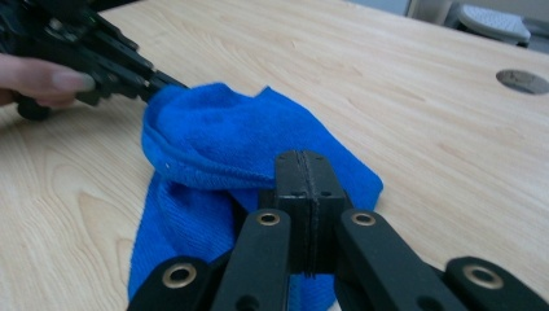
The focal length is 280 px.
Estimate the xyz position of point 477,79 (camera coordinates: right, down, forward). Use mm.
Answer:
(221, -82, 304)

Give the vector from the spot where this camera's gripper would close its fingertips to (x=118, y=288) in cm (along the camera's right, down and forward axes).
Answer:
(-9.8, 7.0, 4.9)

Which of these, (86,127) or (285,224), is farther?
(86,127)

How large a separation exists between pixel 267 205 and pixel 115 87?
198 millimetres

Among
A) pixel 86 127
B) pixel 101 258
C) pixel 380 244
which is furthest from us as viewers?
pixel 86 127

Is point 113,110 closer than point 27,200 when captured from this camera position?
No

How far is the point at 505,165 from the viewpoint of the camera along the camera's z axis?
0.219 meters

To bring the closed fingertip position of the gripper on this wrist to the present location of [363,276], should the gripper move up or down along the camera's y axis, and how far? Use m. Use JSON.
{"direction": "down", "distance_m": 0.018}

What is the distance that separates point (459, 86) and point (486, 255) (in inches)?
7.68

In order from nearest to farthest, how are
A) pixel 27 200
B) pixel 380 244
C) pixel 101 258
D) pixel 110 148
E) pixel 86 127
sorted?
pixel 380 244 < pixel 101 258 < pixel 27 200 < pixel 110 148 < pixel 86 127

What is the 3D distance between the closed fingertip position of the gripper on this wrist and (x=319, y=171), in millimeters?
19

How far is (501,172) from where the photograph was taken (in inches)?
8.43

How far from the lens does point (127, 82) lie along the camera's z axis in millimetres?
226

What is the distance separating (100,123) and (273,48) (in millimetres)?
218

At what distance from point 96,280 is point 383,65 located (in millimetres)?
335

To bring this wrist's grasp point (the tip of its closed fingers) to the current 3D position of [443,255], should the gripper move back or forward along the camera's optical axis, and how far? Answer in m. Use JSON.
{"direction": "forward", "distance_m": 0.059}

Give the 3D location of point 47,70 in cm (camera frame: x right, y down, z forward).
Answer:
(-16.5, -6.1, 20.3)

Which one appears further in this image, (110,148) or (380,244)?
(110,148)

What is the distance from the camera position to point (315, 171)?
0.309 feet

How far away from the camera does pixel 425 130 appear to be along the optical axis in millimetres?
249

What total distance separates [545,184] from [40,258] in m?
0.350

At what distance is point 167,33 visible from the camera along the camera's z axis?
398 mm

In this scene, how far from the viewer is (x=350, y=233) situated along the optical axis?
0.065 metres

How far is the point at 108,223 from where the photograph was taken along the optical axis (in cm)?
19.1

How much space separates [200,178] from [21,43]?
160 mm

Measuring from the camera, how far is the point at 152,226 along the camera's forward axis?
18.2 centimetres

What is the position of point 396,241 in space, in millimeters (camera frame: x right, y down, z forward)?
(27, 19, 61)
